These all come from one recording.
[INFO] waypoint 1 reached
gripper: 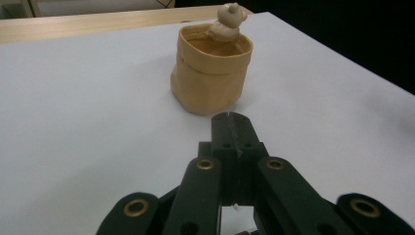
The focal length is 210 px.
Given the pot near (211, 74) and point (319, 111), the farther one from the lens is point (319, 111).
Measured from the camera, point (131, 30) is 322 mm away.
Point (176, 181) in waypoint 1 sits 178 mm from the camera.
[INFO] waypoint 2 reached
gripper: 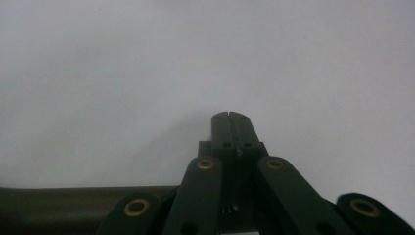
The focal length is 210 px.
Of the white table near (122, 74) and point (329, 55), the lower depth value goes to the white table near (122, 74).
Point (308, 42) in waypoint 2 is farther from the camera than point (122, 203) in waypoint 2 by 97 mm.
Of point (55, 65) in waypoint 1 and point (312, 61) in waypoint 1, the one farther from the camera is point (312, 61) in waypoint 1.
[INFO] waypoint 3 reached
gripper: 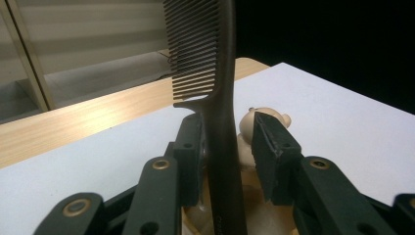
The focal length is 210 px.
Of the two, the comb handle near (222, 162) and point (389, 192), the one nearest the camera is the comb handle near (222, 162).
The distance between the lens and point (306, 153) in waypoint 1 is 240 mm.
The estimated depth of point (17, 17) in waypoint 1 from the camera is 1167 mm.
